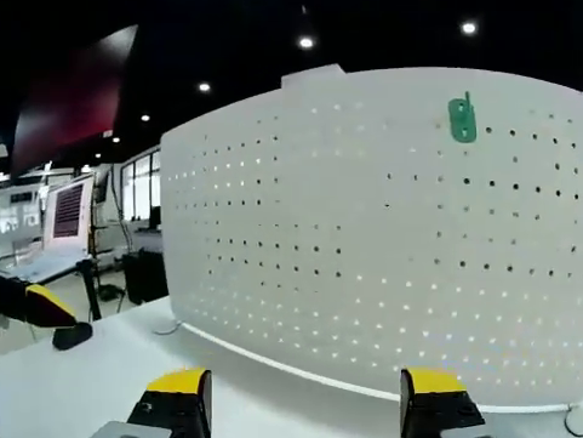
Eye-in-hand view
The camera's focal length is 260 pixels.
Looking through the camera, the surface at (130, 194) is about 521.9 centimeters away.
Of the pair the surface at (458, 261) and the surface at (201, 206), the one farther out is the surface at (201, 206).
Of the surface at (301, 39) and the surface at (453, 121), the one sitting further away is the surface at (301, 39).
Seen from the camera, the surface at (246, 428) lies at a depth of 20.3 centimeters.
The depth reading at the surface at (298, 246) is 29.1 centimeters.
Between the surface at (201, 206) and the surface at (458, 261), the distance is 34.5 centimeters.
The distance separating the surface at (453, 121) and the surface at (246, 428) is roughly 37.6 centimeters.
